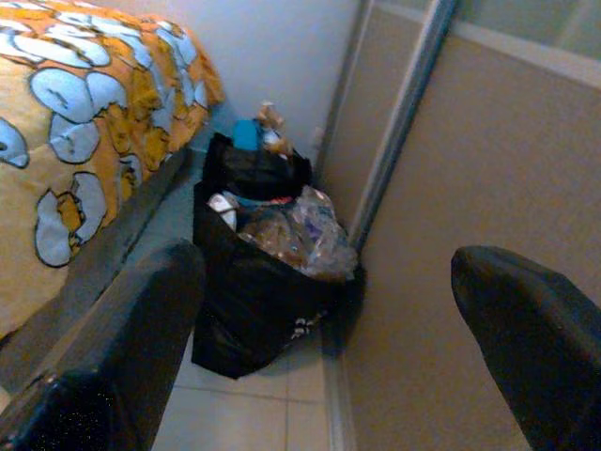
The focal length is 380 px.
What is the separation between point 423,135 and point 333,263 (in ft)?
1.081

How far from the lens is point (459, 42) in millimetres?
629

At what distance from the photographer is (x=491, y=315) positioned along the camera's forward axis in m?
0.086

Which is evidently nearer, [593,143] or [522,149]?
[593,143]

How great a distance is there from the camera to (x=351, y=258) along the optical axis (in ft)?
2.854

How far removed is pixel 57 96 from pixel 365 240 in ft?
2.233

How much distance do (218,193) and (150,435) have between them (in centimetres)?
96.9

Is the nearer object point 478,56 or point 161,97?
point 478,56

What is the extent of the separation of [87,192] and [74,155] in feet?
0.248

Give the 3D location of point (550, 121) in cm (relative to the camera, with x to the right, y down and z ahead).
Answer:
(26.4, -10.4, 39.8)

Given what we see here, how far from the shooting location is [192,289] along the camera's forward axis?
0.092 metres

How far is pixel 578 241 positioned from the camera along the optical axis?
13.25 inches

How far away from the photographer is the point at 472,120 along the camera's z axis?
0.546 meters

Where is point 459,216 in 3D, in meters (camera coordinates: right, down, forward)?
(0.226, -0.007, 0.537)

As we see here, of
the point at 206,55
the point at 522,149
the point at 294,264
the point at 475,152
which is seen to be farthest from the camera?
the point at 206,55

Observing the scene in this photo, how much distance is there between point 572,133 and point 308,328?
677mm

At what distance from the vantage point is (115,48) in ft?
2.785

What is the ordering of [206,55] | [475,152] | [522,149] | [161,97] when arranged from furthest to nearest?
[206,55] > [161,97] > [475,152] > [522,149]

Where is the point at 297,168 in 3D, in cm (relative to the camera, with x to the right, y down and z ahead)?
(-0.9, -17.0, 123.6)

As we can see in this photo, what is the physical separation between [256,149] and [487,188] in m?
0.872

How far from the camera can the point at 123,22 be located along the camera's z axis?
1.012 meters

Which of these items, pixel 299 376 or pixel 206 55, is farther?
pixel 206 55

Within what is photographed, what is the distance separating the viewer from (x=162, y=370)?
0.073m
